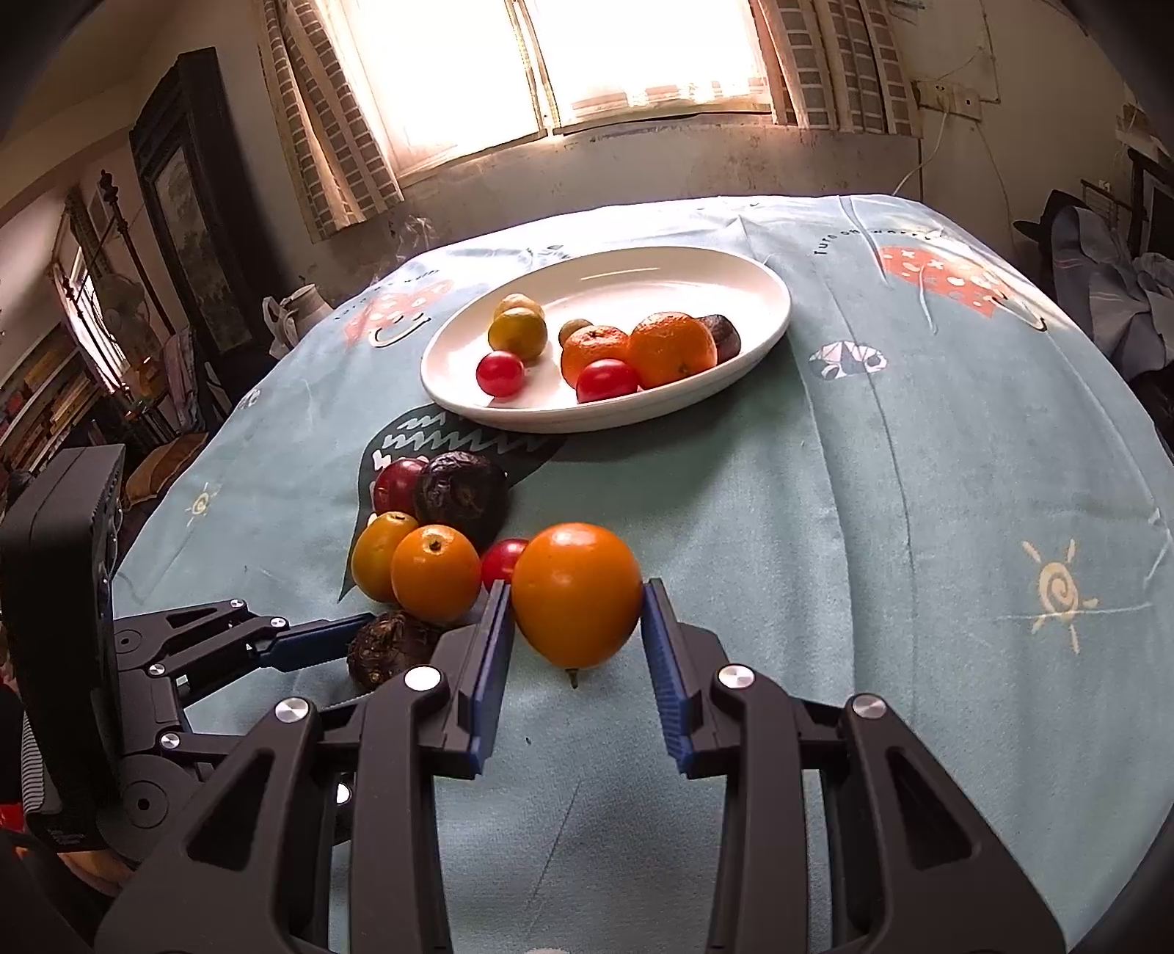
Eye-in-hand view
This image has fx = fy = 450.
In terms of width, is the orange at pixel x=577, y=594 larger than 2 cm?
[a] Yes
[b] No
a
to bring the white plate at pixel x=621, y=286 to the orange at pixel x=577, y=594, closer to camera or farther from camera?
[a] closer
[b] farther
a
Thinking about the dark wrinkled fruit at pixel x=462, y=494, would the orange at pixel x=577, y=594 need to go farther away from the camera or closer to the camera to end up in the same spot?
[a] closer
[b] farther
b
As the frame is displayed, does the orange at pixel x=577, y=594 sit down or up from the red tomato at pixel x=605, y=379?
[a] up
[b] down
b
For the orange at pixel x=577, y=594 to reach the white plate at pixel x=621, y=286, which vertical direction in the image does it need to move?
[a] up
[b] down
a
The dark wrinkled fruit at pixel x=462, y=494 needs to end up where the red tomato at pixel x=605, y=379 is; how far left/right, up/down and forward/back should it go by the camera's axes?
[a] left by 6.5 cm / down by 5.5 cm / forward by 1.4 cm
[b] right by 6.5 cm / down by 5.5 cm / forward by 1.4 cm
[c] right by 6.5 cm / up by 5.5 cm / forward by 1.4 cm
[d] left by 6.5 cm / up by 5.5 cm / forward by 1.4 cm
c
